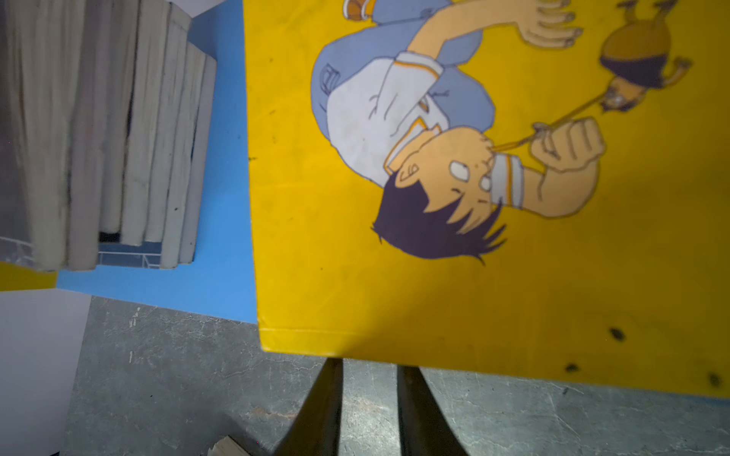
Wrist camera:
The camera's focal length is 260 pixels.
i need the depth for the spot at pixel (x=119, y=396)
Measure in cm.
40.9 cm.

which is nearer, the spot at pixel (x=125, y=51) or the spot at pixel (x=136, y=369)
The spot at pixel (x=125, y=51).

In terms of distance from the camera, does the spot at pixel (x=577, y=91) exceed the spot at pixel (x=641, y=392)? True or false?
False.

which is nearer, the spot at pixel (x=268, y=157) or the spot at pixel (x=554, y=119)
The spot at pixel (x=554, y=119).

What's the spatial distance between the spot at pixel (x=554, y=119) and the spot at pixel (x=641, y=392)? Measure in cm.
21.4 cm.

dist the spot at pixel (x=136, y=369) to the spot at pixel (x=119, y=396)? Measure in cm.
5.8 cm.

